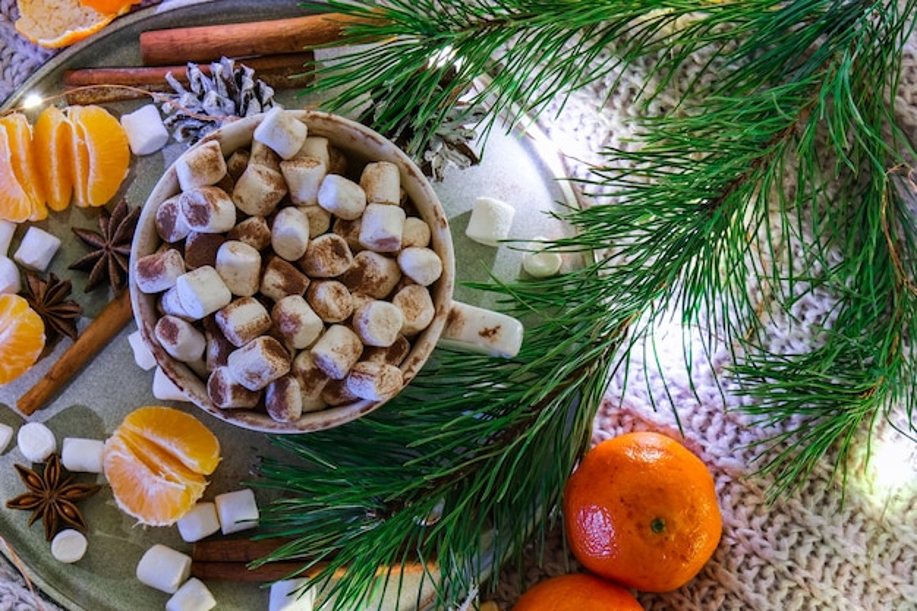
distance camera the whole mandarin orange seen at [642, 512]
Answer: 19.2 in
distance camera the dried spice seen at [53, 497]
Answer: 19.5 in
distance camera the peeled mandarin segment seen at [54, 156]
Answer: 19.8 in
distance camera the orange citrus slice seen at [160, 463]
Answer: 19.5 in
distance camera the cinnamon stick seen at [157, 78]
Answer: 20.2 in
distance camera the star anise seen at [109, 248]
Answer: 19.8 in
what is distance of point [298, 62] to the camera
Answer: 20.2 in
